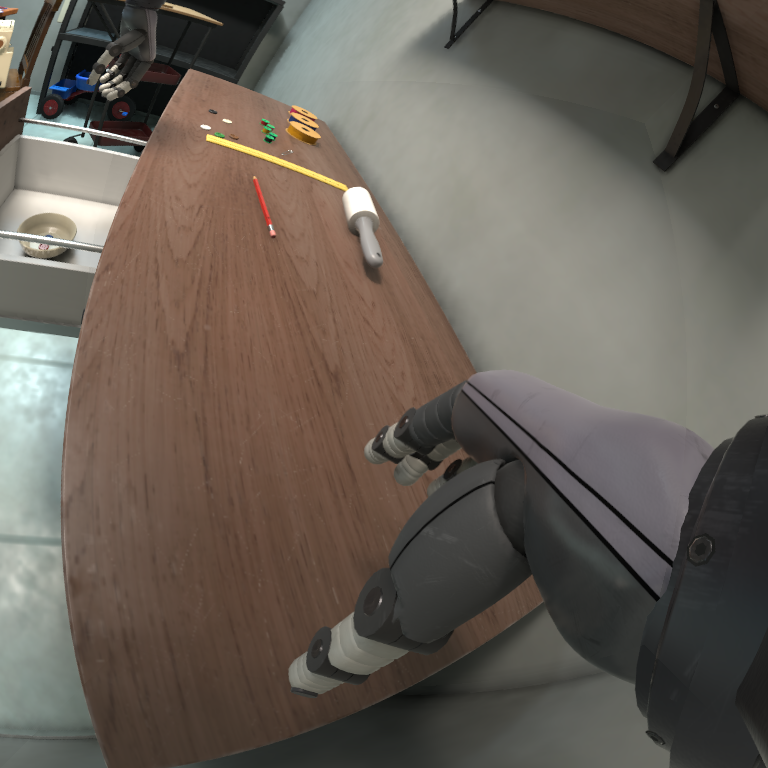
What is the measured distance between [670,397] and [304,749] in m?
0.715

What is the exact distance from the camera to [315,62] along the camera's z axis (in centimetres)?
134.5

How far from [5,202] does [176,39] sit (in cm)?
255.4

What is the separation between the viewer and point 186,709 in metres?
0.135

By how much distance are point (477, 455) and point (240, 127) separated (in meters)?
0.846

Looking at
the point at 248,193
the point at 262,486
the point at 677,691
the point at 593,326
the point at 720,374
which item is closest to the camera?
the point at 677,691

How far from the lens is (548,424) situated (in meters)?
0.073

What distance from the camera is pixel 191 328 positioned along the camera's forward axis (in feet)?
0.978

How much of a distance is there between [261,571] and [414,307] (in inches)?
17.30

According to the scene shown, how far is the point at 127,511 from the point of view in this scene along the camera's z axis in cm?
18.7

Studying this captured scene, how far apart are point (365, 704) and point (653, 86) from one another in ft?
2.556

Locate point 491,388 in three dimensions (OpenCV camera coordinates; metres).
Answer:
(0.030, 0.001, 0.105)

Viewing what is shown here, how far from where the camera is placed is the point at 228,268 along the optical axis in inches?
14.62

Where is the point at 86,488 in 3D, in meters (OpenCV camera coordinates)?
(-0.178, 0.062, 0.177)

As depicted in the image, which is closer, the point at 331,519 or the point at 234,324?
the point at 331,519

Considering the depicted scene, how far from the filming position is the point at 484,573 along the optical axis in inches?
2.75

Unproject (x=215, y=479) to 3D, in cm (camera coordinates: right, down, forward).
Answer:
(-11.3, 6.4, 23.7)

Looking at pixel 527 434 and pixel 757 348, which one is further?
pixel 757 348

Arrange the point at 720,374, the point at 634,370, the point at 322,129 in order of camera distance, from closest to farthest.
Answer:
the point at 720,374 < the point at 634,370 < the point at 322,129

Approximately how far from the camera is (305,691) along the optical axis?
0.335ft

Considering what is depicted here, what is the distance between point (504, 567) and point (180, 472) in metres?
0.222

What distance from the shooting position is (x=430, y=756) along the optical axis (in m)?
0.302

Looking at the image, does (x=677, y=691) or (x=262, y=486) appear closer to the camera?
(x=677, y=691)
